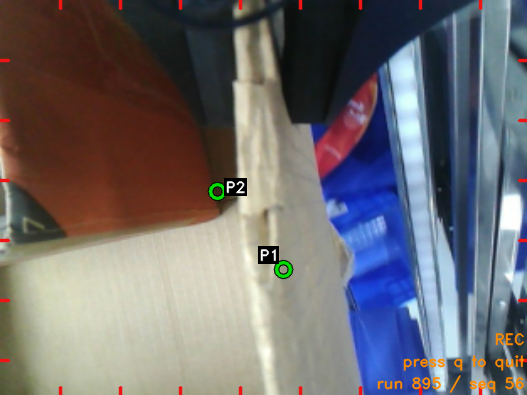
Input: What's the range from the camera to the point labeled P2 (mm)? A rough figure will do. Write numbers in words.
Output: Two hundred sixty-one millimetres
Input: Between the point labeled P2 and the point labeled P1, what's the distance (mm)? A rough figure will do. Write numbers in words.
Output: One hundred eighty-six millimetres
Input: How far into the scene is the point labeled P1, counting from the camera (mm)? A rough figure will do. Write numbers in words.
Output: Eighty-one millimetres
